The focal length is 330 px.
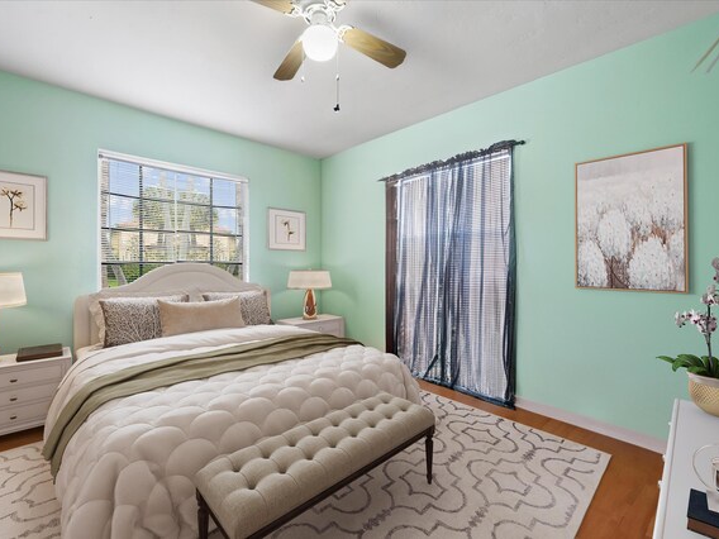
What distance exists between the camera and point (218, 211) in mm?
3938

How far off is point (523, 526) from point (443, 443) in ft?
2.51

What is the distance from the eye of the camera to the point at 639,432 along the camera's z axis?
7.82ft

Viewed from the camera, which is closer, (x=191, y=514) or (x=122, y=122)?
(x=191, y=514)

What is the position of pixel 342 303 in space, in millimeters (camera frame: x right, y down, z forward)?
(-247, 472, 4636)

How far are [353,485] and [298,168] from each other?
12.8 ft

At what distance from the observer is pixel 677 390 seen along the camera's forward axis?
2246 millimetres

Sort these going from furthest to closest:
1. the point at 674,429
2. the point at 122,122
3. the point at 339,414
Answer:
the point at 122,122 > the point at 339,414 > the point at 674,429

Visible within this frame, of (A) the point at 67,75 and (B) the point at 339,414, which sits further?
(A) the point at 67,75

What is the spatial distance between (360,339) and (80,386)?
3.02 m

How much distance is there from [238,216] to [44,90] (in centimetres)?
199

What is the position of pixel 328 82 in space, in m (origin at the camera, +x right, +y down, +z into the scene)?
(-0.27, -1.60, 2.84)

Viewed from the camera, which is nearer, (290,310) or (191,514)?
(191,514)

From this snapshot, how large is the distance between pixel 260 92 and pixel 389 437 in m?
2.96

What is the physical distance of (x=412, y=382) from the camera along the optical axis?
2.48 meters

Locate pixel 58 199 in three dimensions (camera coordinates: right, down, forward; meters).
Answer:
(-2.67, -0.62, 2.87)

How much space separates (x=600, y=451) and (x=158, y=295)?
3863mm

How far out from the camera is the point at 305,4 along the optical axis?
1944mm

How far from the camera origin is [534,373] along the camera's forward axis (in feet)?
9.50

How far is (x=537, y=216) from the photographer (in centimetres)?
288

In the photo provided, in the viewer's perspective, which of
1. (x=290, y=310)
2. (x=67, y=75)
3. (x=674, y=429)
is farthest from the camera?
(x=290, y=310)

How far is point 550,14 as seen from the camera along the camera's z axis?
212 centimetres

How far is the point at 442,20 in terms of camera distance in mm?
2147
